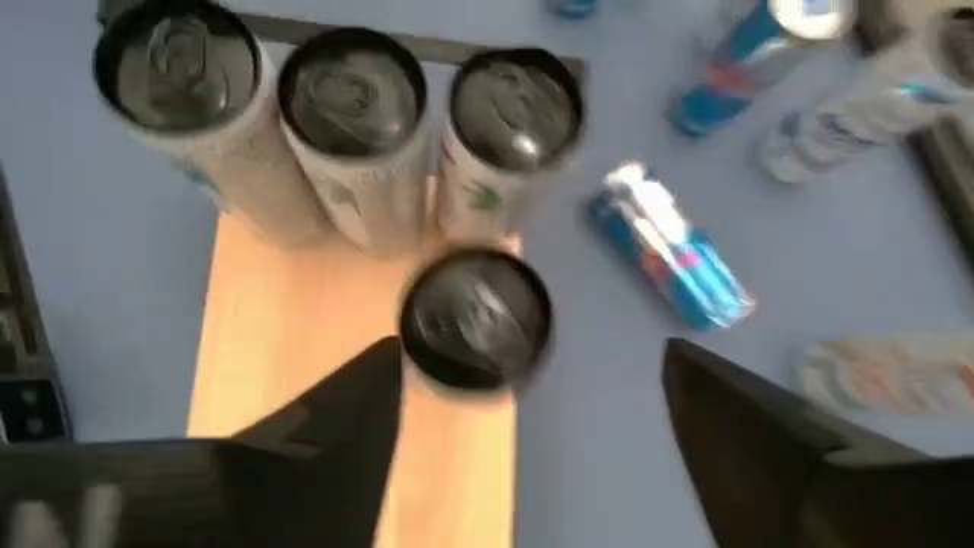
If the blue can at (636, 219) and the newest can at (512, 134) were towed in a line straight toward the camera, would the newest can at (512, 134) be in front?
yes
With only the camera's flash lighting them and equally reflective surfaces, which should I tell someone will look dimmer, the newest can at (512, 134) or the blue can at (636, 219)?
the blue can
If the blue can at (636, 219) swapped spots with whatever lies at the centre of the frame, would the blue can at (636, 219) head right or left?
left
